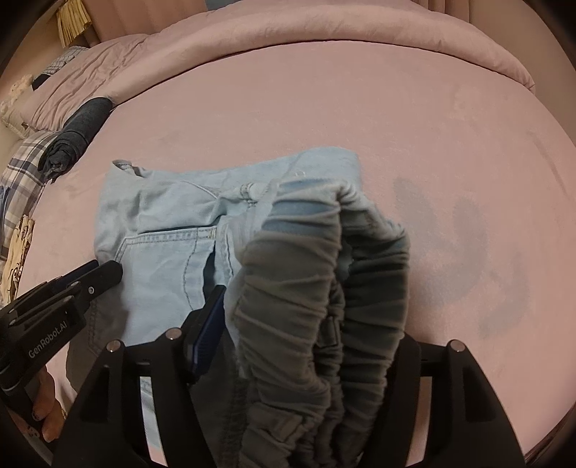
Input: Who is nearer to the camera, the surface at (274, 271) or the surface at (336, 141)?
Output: The surface at (274, 271)
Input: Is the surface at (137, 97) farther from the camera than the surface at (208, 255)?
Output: Yes
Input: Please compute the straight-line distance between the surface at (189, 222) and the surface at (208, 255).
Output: Around 26 mm
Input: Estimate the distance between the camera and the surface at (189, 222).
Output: Around 119 mm
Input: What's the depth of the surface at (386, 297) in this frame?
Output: Around 72 mm
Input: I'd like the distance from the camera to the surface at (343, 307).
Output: Around 76 mm
